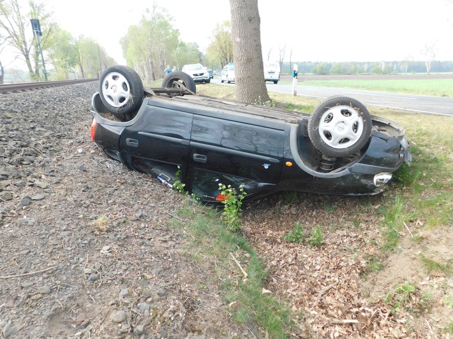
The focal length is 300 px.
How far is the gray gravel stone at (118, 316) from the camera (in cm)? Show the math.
Opposite edges: (109, 316), (127, 316)
True size ≈ 12.3 cm
Size in the image = 127 - 109 = 18 px
Depth = focal length × true size / size in the image = 300 × 12.3 / 18 = 205.0 cm
